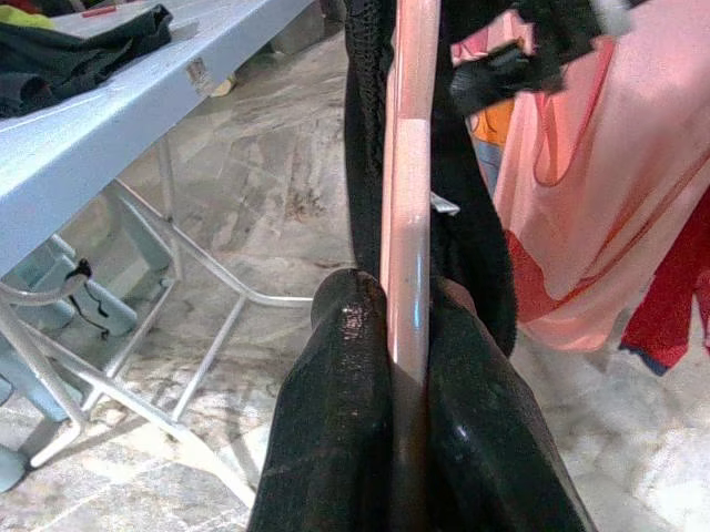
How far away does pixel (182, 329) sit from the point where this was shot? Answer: 1170 mm
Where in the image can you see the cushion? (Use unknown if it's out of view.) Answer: unknown
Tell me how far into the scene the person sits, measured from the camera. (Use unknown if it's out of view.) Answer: unknown
